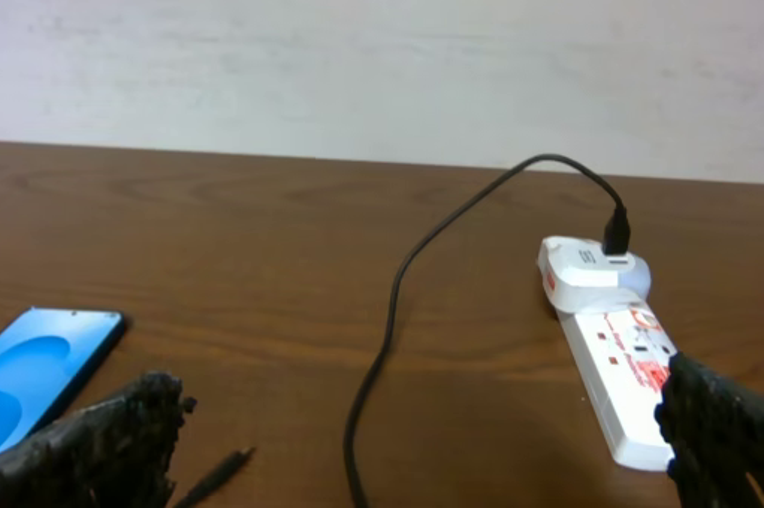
- Sweeping your eyes left to right across the picture, which one do you see second, the white adapter or the phone?
- the white adapter
- With x counting up from the image's left edge, would assigning the phone's x to the white adapter by mistake give an x that is too large or too small?
- too small
